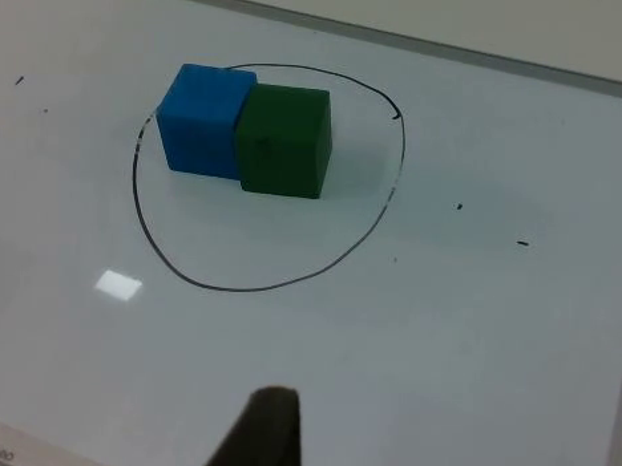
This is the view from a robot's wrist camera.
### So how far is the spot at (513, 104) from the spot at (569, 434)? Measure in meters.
Approximately 0.251m

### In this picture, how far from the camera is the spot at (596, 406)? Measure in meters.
Approximately 0.406m

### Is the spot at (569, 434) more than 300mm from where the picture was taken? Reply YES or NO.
YES

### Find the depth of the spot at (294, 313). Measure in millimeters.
Approximately 452mm

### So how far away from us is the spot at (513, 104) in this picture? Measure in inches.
Approximately 22.1in

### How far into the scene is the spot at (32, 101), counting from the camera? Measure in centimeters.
Approximately 58.3cm

